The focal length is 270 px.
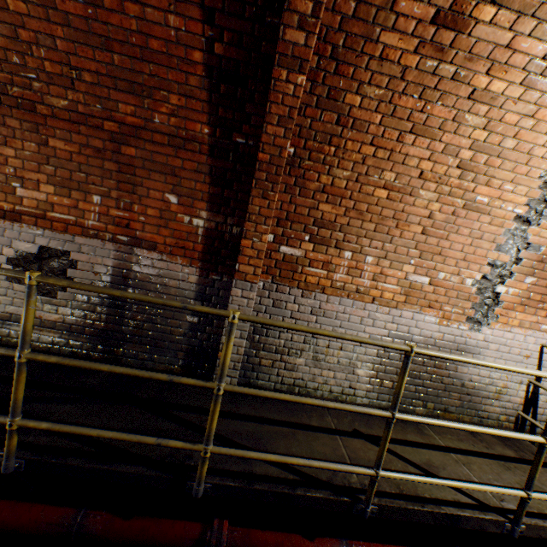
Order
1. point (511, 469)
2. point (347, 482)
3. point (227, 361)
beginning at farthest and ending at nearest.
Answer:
point (511, 469) → point (347, 482) → point (227, 361)

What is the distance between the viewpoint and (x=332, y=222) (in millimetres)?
3086

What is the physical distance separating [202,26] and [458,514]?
433cm

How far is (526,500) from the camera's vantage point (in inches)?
83.4

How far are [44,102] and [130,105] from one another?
0.82 metres

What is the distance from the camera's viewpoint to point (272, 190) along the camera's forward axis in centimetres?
275

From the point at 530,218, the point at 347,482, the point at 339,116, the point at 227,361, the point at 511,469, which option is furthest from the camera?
the point at 530,218

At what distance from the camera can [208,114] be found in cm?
262

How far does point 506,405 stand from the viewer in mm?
3639

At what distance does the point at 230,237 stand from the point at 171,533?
101 inches

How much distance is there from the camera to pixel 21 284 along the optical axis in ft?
9.68

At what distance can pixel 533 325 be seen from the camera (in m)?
3.50

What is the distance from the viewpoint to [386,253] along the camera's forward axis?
321 centimetres

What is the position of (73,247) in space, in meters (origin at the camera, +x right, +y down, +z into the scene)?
(-2.17, -0.28, 2.97)

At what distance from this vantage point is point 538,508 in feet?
7.74

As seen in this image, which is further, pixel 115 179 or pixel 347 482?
pixel 115 179

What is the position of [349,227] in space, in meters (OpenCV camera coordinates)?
(0.87, -0.52, 3.11)

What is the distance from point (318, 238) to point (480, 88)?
6.15 feet

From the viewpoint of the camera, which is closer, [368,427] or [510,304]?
[368,427]

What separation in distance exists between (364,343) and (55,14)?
138 inches

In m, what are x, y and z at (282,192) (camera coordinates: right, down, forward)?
(0.10, -0.88, 2.97)

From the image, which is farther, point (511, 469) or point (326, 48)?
point (511, 469)

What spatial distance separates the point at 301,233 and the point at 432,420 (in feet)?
6.78
